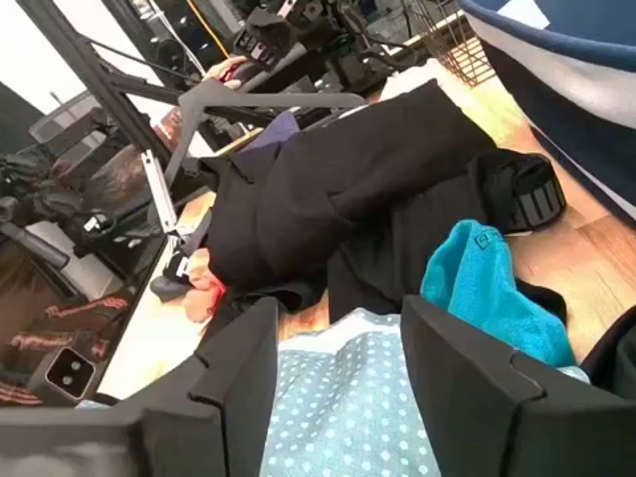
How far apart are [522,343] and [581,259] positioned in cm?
9.2

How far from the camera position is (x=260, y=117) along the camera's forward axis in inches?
27.87

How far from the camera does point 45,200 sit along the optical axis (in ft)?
2.547

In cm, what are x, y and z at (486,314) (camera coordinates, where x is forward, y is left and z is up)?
(22.2, -8.6, -3.9)

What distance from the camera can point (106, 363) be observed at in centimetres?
48.4

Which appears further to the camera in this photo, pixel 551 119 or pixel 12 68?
pixel 12 68

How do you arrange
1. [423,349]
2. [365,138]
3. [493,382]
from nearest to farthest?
[493,382], [423,349], [365,138]

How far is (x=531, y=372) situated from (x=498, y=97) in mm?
461

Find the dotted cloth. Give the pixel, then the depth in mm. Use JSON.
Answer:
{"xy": [337, 398], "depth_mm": 197}

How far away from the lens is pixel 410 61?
2.222 feet

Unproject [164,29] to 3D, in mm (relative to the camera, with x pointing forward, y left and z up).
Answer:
(3323, 1207, 1645)

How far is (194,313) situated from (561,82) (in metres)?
0.366

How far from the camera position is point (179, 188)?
2.578ft

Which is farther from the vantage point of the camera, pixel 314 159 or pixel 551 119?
pixel 314 159

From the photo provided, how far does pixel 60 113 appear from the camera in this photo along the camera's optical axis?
2423 mm

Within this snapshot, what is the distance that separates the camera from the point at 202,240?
49.9 cm

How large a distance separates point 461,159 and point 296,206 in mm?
133

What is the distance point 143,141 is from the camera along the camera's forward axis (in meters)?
0.730
